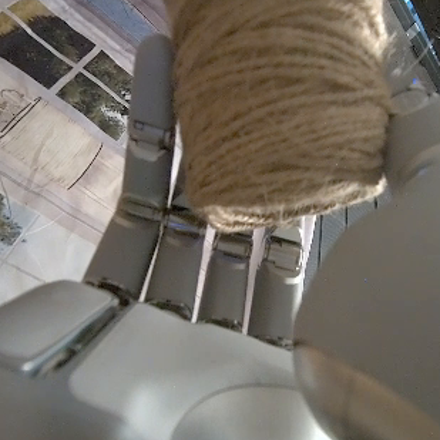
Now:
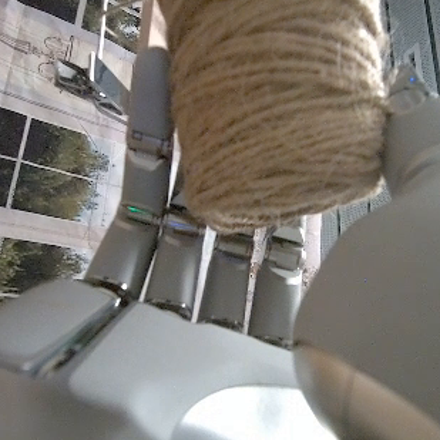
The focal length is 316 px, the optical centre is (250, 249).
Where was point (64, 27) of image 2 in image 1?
[35, 88]
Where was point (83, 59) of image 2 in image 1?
[41, 121]
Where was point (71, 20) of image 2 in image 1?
[47, 85]
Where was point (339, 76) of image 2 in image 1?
moved
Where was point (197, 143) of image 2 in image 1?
moved
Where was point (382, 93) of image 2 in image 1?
moved
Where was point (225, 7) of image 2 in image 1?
moved
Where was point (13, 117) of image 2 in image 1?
out of view
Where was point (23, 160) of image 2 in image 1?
out of view
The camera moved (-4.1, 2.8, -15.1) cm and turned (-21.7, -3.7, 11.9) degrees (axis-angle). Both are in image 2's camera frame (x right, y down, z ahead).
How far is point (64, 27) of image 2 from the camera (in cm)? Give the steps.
In image 1: (35, 88)
Lens distortion: small, but non-square pixels can throw off triangulation
Depth by eye ≈ 57.2 cm
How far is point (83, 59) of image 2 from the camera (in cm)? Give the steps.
In image 1: (41, 121)
Lens distortion: small, but non-square pixels can throw off triangulation
Depth by eye ≈ 57.8 cm
